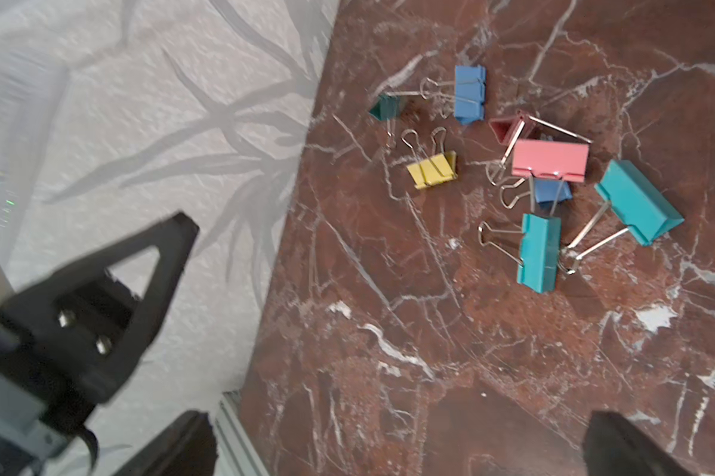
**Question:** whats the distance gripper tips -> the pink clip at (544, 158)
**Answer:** Something like 9.5 inches.

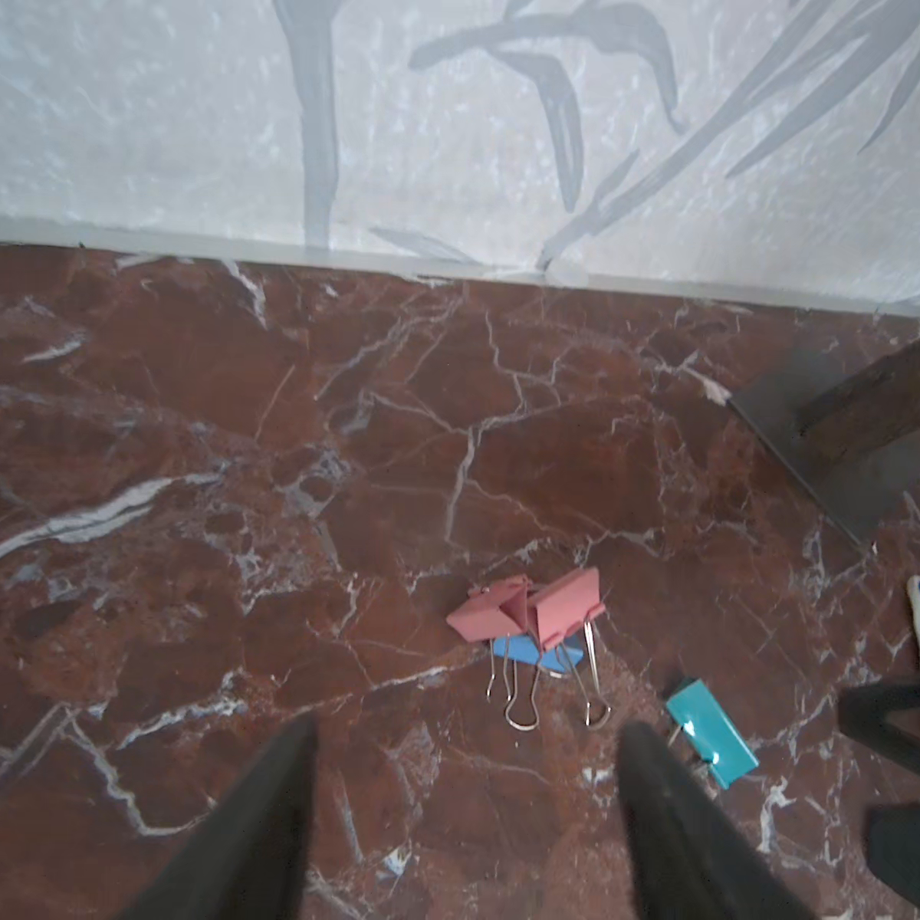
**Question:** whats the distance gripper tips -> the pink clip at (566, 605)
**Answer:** Something like 7.9 inches.

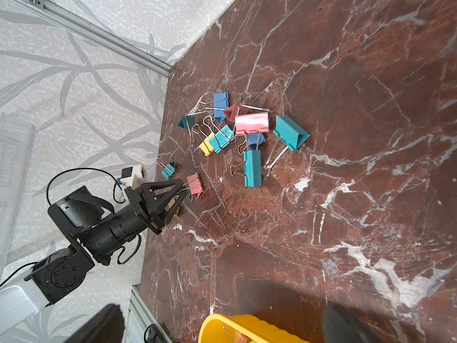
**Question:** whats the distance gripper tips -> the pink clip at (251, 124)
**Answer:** Something like 10.7 inches.

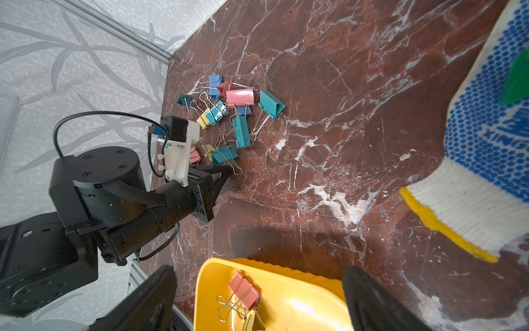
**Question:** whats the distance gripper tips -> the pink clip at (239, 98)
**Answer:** Something like 11.6 inches.

